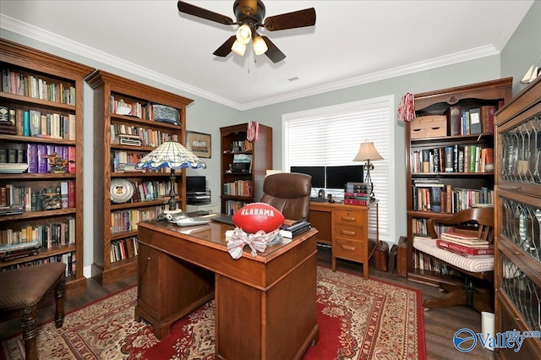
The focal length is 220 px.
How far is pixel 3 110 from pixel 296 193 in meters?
2.71

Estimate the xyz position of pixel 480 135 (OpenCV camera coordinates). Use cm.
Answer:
(216, -46, 229)

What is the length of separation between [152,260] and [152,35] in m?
2.17

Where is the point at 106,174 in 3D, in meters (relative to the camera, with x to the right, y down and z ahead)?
(-1.75, -0.06, 2.38)

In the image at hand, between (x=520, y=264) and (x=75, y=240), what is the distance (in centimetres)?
345

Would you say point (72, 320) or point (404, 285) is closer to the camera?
point (72, 320)

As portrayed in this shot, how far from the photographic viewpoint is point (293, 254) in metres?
1.26

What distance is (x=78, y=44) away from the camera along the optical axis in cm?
239

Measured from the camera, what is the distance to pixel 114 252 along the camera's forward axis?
2566mm

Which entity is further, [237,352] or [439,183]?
[439,183]

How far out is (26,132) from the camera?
208 centimetres

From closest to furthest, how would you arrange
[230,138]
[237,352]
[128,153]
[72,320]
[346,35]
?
[237,352]
[72,320]
[346,35]
[128,153]
[230,138]

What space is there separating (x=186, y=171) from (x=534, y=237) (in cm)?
359

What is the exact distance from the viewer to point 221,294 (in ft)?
4.03

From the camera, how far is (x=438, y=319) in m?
1.79

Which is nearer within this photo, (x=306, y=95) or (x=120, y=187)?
(x=120, y=187)

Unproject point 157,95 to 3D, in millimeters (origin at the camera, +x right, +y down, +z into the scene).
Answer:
(-1426, -1062, 2814)

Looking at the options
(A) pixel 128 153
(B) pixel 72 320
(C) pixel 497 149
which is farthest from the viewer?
(A) pixel 128 153

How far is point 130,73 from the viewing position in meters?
2.87

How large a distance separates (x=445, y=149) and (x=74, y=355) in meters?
3.73

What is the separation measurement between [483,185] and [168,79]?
4250 mm

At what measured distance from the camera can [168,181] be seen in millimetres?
3152

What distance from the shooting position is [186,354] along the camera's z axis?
1453mm
